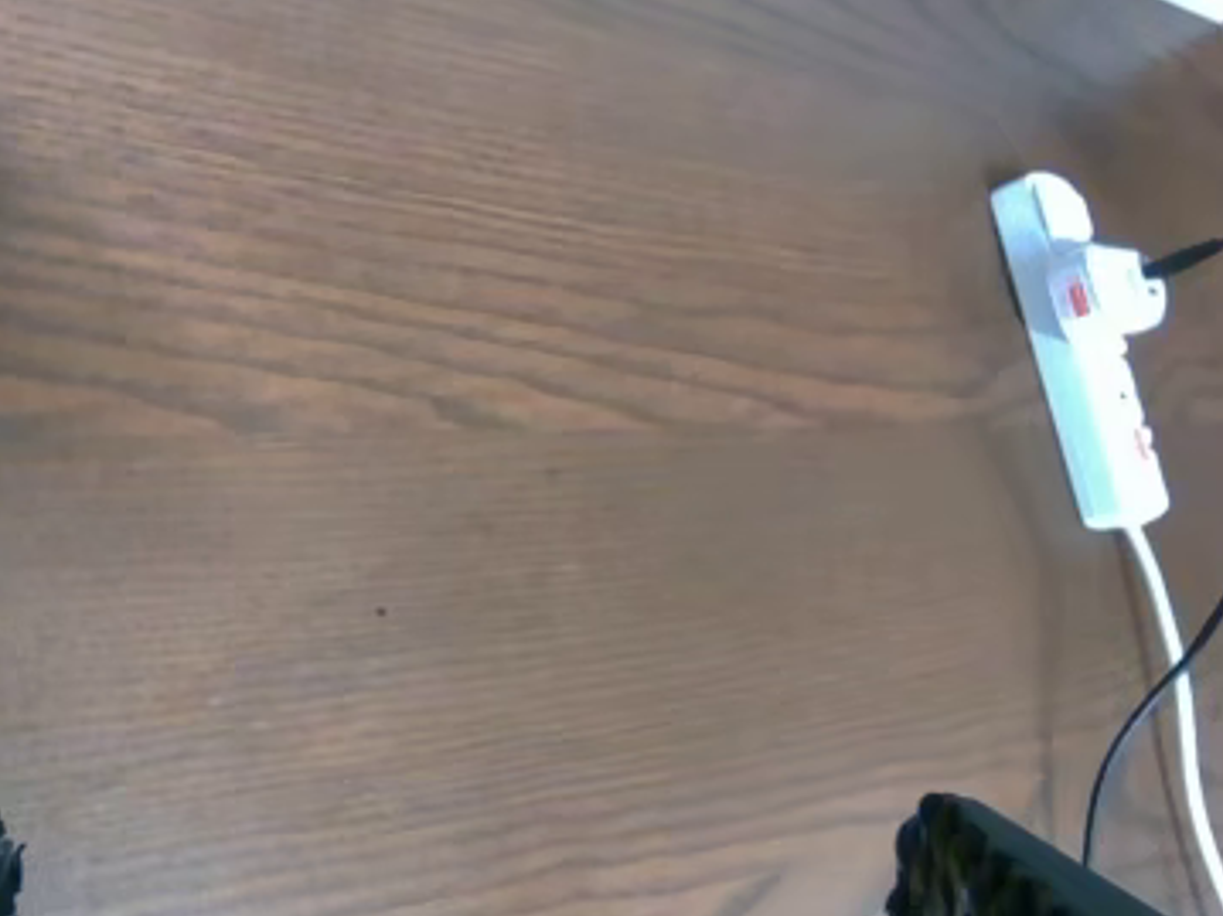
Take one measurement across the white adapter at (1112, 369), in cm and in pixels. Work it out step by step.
Actual span ≈ 20.2 cm
Edges: (1054, 174), (1157, 516)
Apparent span = sqrt((1157 - 1054)^2 + (516 - 174)^2) = 357 px
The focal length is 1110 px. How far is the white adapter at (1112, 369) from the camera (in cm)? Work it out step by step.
Depth = focal length * actual span / apparent span = 1110 * 20.2 / 357 = 62.8 cm
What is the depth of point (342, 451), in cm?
37.3
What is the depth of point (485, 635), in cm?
38.4
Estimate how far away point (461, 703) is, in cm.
37.2
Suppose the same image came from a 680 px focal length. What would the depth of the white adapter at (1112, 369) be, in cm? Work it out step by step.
Depth = focal length * actual span / apparent span = 680 * 20.2 / 357 = 38.5 cm
